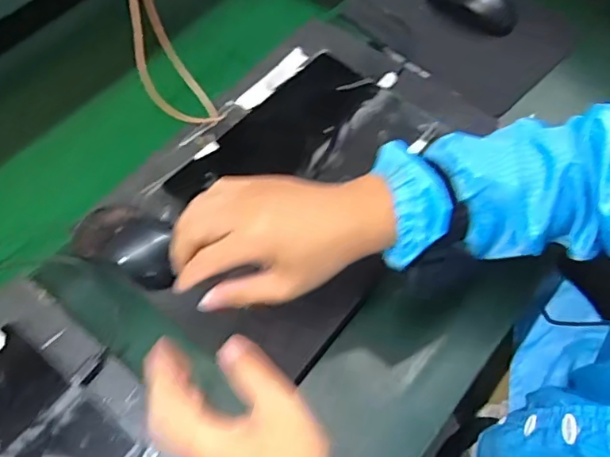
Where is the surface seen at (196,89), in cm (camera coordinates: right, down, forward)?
(-11.8, -15.2, 61.6)

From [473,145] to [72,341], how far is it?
37.6 cm

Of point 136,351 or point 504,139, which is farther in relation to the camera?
point 136,351

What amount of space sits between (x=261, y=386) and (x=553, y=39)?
0.574 meters

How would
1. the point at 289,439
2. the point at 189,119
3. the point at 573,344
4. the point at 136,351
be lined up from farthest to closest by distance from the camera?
the point at 573,344, the point at 189,119, the point at 136,351, the point at 289,439

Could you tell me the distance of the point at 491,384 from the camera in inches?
26.71

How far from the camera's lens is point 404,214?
16.13 inches

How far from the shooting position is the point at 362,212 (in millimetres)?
413

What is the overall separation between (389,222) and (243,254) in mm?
109

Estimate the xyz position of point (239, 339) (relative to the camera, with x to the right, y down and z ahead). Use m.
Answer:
(-0.045, 0.077, 0.390)

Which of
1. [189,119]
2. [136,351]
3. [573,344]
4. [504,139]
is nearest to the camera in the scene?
[504,139]

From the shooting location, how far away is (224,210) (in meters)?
0.413

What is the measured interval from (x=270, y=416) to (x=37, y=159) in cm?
53.4

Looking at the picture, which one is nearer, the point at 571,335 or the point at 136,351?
the point at 136,351

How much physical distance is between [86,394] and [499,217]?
36.1 centimetres

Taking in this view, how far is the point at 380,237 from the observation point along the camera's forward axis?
41.4 cm

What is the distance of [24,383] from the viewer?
0.655 meters

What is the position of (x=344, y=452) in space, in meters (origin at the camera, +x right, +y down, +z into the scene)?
(0.033, 0.186, 0.463)

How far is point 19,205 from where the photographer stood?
2.305ft

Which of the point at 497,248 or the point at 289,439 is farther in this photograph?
the point at 497,248

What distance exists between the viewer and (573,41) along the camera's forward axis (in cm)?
69.2

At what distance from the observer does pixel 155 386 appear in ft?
1.235

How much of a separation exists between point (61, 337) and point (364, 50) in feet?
1.463
